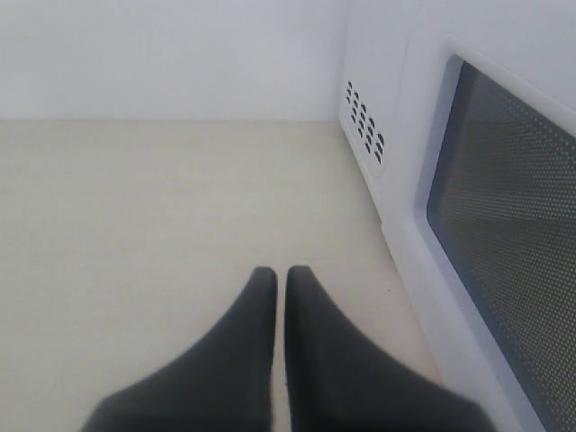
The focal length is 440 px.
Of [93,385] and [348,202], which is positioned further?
[348,202]

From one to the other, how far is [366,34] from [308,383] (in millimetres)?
480

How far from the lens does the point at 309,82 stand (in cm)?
62.7

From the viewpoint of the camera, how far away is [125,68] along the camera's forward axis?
60.1 centimetres

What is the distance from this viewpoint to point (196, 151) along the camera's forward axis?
587 mm

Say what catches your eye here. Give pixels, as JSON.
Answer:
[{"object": "door", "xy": [504, 234]}]

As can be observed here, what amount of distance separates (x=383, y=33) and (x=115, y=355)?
36.4cm

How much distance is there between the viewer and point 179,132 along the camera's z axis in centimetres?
63.3

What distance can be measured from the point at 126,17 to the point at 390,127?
1.215 feet

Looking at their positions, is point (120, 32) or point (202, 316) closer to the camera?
point (202, 316)

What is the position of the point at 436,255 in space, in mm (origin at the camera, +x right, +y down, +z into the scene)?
(104, 41, 308)

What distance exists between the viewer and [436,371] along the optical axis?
1.026 feet

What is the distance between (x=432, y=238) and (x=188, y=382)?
0.287 m

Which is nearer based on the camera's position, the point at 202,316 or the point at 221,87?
the point at 202,316

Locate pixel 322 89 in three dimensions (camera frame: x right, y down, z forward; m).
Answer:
(0.052, -0.153, 0.635)

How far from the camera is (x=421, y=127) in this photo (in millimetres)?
335

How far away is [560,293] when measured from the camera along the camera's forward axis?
20.0 cm

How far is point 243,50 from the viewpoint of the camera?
59.5 cm
